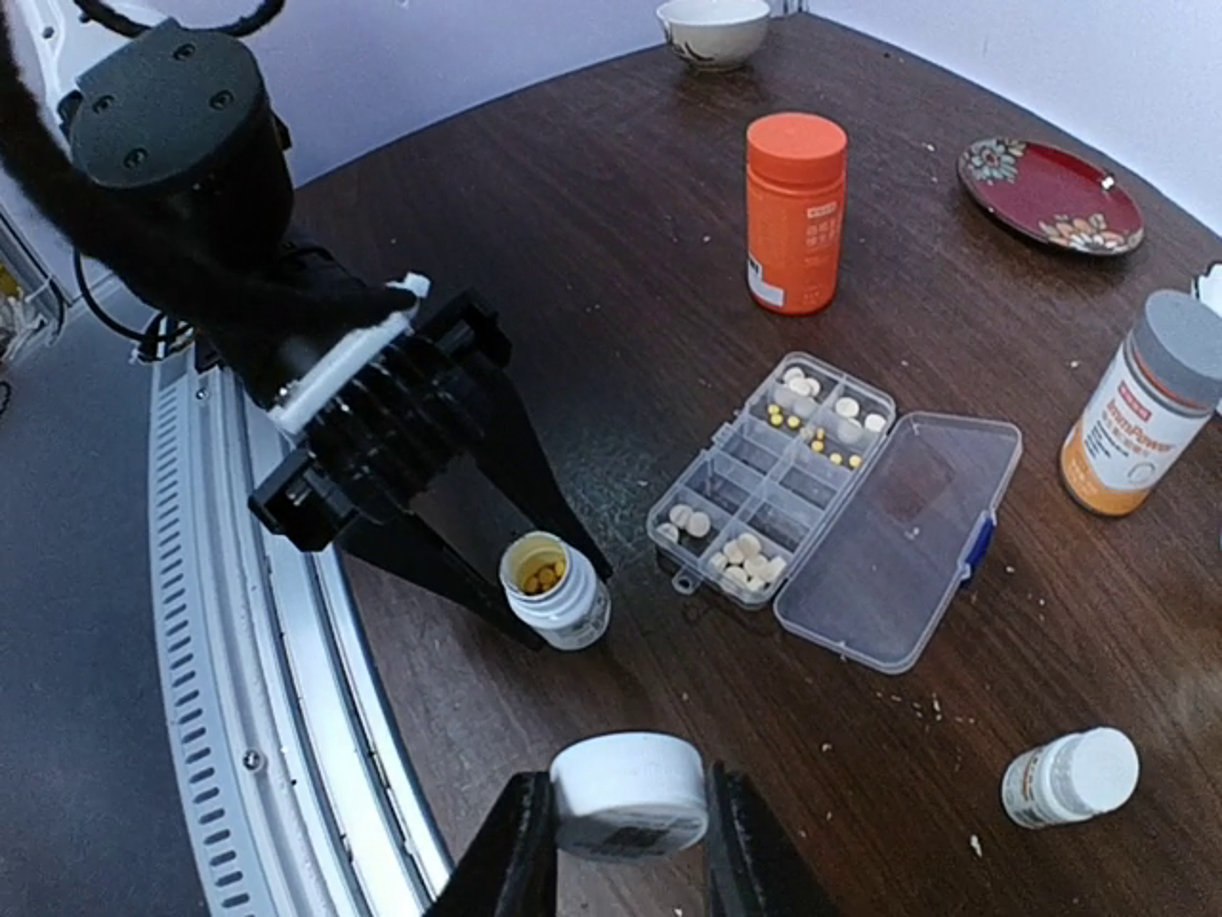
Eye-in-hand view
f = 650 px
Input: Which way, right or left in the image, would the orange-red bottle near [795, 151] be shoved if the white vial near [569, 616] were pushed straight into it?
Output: right
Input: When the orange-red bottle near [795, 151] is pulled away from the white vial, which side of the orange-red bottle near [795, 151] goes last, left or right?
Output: left
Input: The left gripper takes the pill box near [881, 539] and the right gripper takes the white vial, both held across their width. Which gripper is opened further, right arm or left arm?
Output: left arm
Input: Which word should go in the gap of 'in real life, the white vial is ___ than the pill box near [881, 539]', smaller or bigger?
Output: smaller
